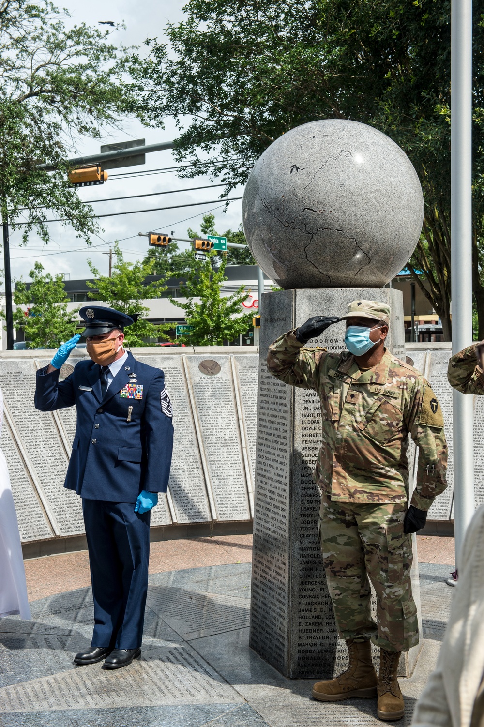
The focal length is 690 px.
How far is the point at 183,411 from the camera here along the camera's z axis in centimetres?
688

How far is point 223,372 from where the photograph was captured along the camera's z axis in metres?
7.00

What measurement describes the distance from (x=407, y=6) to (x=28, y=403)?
991cm

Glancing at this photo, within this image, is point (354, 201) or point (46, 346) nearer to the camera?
point (354, 201)

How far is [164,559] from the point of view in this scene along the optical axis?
20.5 ft

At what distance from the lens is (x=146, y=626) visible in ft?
14.9

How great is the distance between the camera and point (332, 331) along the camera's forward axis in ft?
12.6

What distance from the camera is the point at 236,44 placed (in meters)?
14.3

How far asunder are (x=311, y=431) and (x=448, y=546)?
3386mm

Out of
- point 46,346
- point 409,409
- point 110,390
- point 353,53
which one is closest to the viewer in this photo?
point 409,409

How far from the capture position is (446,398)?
6.71 meters

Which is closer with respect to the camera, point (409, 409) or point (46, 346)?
point (409, 409)

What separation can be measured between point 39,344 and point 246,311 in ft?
63.1

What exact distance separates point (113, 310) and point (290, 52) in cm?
1114

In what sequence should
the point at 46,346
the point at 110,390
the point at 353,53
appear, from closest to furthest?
the point at 110,390 < the point at 353,53 < the point at 46,346

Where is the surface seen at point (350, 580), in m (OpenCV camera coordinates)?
(0.54, 1.08, 3.42)

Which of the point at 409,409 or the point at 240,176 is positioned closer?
the point at 409,409

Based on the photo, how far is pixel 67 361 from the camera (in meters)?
6.53

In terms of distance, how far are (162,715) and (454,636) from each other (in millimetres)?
2625

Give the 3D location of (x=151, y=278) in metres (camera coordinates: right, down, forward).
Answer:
(-8.20, -7.67, 61.91)

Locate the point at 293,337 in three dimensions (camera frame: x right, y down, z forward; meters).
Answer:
(0.26, -0.13, 3.48)

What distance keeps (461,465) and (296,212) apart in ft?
6.99

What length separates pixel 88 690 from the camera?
3.62m
